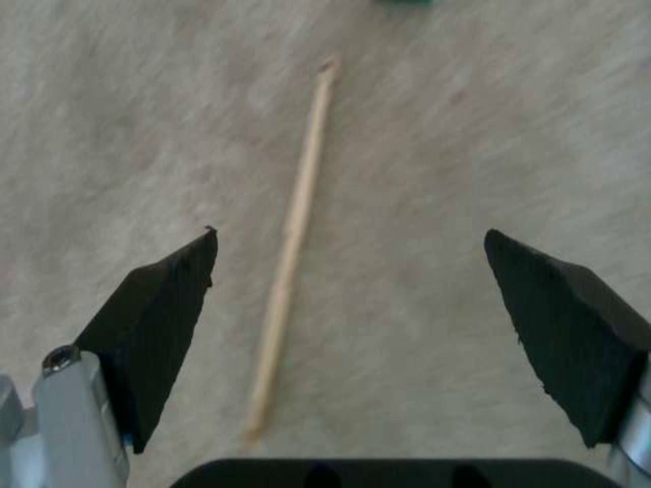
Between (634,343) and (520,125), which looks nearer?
(634,343)

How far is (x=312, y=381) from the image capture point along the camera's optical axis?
0.29m

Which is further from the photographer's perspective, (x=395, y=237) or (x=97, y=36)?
(x=97, y=36)

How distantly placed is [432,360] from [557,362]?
19.1cm

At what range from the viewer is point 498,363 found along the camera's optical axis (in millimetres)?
258

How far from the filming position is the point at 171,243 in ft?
1.04

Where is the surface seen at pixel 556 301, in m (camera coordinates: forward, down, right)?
(0.089, 0.012, 0.063)

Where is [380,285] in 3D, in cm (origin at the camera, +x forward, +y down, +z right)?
(27.8, 2.6, 4.6)

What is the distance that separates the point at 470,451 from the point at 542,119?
0.21 metres

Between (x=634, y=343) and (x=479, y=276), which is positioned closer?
(x=634, y=343)

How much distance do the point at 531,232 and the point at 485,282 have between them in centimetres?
4.6

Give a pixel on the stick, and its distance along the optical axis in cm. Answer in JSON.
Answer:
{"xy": [291, 245], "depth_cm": 29.7}

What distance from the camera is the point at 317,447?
283mm

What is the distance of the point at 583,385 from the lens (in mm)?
79

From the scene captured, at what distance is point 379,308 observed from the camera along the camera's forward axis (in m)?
0.28

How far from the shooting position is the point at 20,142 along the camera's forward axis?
0.37m

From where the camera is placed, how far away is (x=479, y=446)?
0.842ft

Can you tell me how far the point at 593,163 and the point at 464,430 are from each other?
186mm
